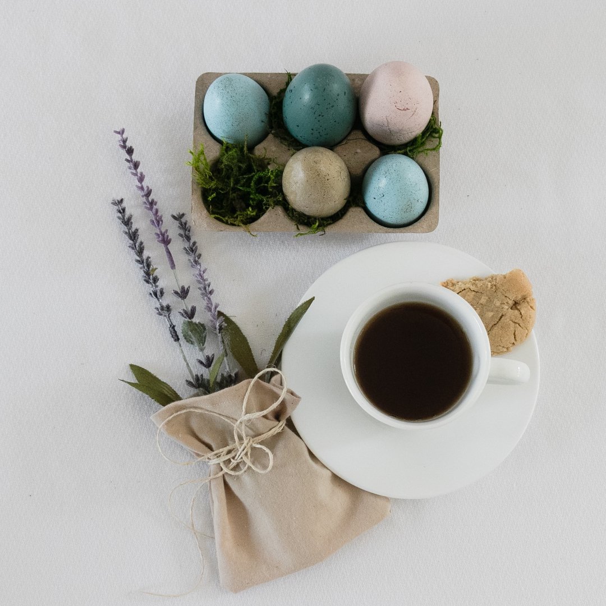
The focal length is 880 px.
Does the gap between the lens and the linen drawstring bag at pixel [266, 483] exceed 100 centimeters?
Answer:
no
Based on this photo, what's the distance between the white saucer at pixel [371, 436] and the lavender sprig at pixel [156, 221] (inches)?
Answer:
7.5 inches
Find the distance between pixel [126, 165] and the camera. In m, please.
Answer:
0.577 meters
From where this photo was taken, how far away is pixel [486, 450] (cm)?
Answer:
51.9 centimeters
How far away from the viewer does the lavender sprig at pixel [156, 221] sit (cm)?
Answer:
55.4 centimeters
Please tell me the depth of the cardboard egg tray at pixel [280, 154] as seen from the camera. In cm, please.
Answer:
54.7 centimeters
